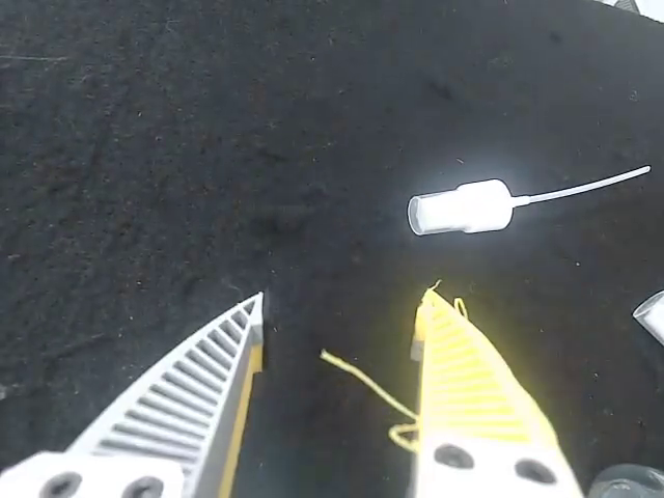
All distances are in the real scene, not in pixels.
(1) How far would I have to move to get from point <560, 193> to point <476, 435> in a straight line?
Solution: 20cm
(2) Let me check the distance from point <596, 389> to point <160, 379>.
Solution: 18cm
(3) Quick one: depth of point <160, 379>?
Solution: 10cm
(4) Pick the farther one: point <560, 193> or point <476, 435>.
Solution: point <560, 193>
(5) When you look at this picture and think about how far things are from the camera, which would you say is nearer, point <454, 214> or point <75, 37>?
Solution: point <454, 214>
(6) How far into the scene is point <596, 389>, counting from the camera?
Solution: 20cm
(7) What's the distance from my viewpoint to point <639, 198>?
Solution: 27cm
